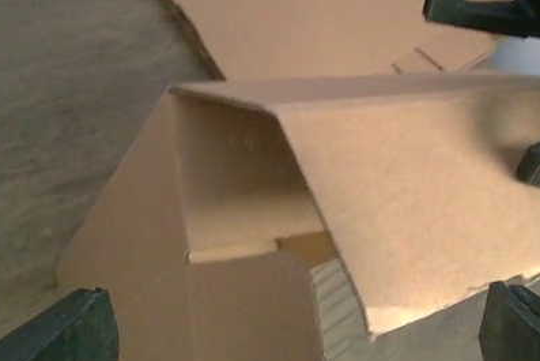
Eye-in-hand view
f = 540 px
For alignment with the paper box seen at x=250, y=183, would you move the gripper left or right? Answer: left
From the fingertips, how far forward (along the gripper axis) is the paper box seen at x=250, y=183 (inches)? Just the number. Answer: 3.8
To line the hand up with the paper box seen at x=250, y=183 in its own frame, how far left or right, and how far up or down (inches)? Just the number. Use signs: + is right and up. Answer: [-0.7, -1.2]
